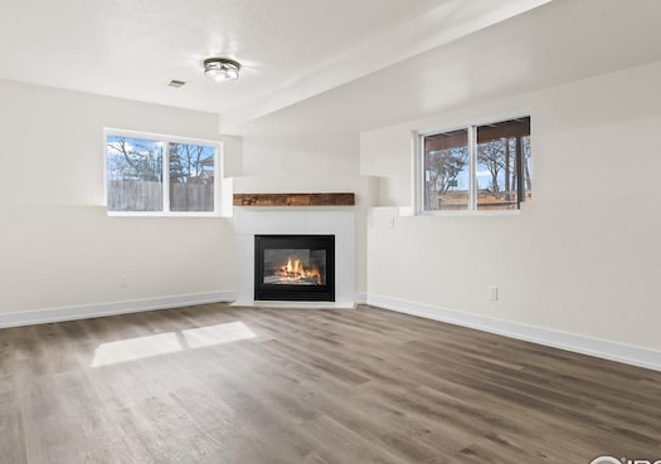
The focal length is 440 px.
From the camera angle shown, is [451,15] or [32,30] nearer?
[451,15]

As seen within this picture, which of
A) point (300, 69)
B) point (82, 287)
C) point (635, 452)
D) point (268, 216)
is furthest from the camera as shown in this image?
point (268, 216)

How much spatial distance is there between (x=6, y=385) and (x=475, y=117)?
14.7 feet

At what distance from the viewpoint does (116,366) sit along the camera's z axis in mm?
3236

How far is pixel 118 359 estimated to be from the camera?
11.2ft

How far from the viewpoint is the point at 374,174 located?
5.70m

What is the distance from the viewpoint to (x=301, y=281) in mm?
5726

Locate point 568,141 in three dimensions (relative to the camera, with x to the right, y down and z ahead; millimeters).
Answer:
(2006, -761, 3737)

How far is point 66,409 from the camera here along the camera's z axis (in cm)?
249

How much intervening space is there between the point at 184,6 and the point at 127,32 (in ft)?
2.15

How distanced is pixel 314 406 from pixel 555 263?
8.29 feet

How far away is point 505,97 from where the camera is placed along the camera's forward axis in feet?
13.6

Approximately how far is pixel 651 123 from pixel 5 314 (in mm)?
5959

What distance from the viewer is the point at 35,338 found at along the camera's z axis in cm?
402

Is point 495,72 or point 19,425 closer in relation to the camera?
point 19,425

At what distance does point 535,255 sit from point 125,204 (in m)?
4.51

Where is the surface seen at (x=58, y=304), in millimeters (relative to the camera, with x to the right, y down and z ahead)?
(-2897, 782, 4735)

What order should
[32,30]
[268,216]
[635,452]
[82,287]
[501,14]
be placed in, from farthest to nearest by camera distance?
[268,216] > [82,287] > [32,30] > [501,14] > [635,452]

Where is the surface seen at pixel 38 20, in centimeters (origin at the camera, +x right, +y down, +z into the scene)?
(-202, -146, 317)

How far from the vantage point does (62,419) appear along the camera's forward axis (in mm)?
2356

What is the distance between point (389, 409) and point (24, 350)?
3.11 m

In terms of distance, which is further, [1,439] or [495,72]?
[495,72]

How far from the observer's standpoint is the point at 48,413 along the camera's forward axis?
2.44 metres
